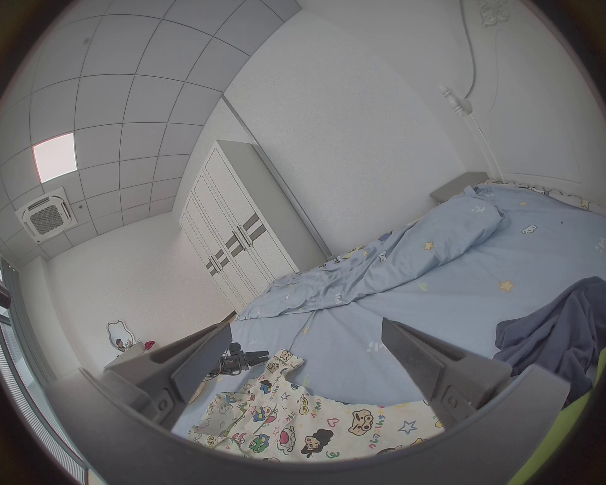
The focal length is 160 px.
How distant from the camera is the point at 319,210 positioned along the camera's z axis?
1674 millimetres

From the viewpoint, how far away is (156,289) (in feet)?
8.023

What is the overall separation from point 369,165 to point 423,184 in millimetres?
498

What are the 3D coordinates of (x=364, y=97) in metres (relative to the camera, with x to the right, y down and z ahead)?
(0.537, -1.250, 1.063)

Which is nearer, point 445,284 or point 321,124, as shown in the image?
point 445,284

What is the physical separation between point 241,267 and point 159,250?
8.201 feet

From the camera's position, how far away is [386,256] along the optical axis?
1.935 feet

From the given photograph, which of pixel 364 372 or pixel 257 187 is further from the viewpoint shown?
pixel 257 187

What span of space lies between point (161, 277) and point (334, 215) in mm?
3425

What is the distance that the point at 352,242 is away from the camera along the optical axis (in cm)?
164.0

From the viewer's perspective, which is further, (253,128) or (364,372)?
(253,128)

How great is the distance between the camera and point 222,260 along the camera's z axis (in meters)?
1.937

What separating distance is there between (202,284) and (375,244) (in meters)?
3.591

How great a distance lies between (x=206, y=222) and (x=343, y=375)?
205.2 cm

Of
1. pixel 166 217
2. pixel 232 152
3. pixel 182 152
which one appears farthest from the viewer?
pixel 166 217

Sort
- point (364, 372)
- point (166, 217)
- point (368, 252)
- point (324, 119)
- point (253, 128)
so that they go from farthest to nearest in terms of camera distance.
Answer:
1. point (166, 217)
2. point (253, 128)
3. point (324, 119)
4. point (368, 252)
5. point (364, 372)

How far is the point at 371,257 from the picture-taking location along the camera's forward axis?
685mm

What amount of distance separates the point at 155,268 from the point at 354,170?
381.7 cm

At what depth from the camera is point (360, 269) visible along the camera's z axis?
0.648 m

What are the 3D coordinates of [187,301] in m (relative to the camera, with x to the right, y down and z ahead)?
(-2.317, 1.173, 2.789)

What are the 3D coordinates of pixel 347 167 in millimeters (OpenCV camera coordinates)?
(408, -690, 1388)

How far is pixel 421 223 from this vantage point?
1.951 ft

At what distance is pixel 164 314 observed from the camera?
7.772 feet
